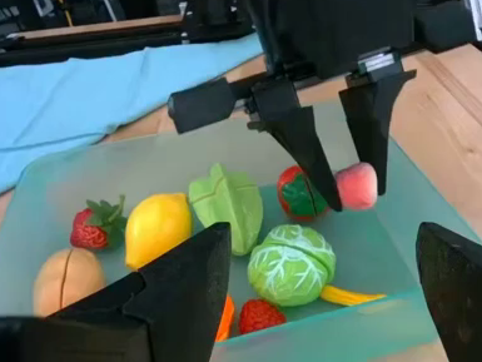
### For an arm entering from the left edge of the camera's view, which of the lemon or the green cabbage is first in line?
the lemon

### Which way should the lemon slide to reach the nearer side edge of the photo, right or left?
left

